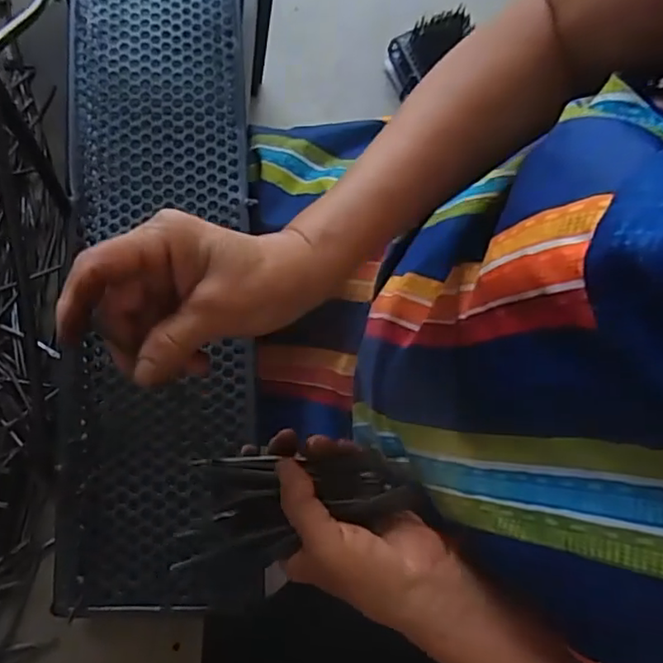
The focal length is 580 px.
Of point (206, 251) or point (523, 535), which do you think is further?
point (523, 535)

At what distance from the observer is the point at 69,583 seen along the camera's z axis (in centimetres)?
36.8

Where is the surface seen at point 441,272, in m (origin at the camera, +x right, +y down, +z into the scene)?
(0.066, -0.038, 0.425)

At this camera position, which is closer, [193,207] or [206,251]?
[206,251]

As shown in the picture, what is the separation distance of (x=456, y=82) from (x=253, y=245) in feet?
0.477

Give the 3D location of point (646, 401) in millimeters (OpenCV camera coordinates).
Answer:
(102, 25, 231)

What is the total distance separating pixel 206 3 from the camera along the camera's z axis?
19.95 inches

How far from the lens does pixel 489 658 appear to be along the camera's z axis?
0.331 meters

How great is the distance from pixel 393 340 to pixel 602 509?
0.188 m

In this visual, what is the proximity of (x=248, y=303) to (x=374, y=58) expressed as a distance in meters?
1.244

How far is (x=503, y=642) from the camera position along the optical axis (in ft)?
1.092

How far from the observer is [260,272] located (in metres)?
0.281

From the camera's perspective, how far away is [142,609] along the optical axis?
1.234 feet

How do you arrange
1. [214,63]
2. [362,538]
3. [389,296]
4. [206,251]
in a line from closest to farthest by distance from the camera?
[206,251] < [362,538] < [389,296] < [214,63]

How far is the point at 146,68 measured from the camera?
1.563 ft

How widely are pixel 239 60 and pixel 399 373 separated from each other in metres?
0.294

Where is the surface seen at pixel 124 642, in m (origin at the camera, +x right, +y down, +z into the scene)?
(-0.169, 0.253, 0.433)

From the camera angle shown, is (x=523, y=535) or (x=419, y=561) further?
(x=419, y=561)

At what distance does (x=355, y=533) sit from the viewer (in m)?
0.341

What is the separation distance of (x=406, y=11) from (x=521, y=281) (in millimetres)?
1415

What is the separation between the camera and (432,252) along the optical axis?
0.444 metres

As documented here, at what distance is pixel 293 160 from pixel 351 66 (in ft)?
2.920

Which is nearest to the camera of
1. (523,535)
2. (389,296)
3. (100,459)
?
(523,535)
